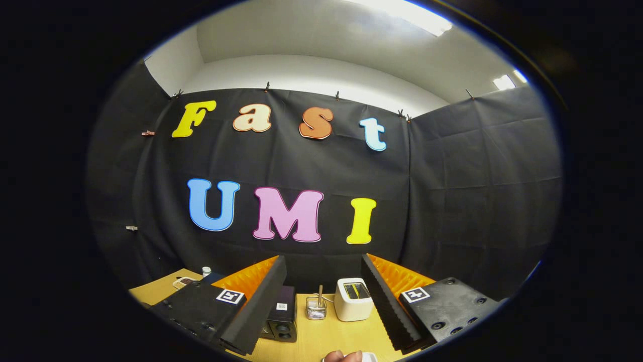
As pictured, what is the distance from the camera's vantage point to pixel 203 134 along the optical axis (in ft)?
2.566

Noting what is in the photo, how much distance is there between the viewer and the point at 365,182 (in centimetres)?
97.5

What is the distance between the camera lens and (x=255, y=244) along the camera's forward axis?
0.782 metres

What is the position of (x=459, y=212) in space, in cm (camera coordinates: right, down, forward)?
(73.8, 15.7, 67.5)

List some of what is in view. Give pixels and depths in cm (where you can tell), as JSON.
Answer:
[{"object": "white toaster", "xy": [352, 299], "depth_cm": 45.0}, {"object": "pale wooden counter", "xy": [326, 336]}, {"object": "black box-shaped toaster oven", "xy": [281, 314]}, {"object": "food", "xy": [343, 356]}]

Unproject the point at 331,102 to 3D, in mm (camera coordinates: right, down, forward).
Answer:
(39, -693, 1023)

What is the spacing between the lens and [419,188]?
39.15 inches

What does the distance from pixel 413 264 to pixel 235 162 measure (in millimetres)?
1288

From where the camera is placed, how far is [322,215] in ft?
2.892

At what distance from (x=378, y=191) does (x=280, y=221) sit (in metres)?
0.613

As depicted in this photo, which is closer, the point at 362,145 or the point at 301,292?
the point at 301,292

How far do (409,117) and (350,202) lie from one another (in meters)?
1.079

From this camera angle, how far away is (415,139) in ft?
3.629

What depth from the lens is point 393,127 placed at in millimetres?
1123

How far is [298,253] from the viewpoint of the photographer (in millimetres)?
820

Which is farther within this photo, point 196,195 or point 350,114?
point 350,114

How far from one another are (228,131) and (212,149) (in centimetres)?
16.0
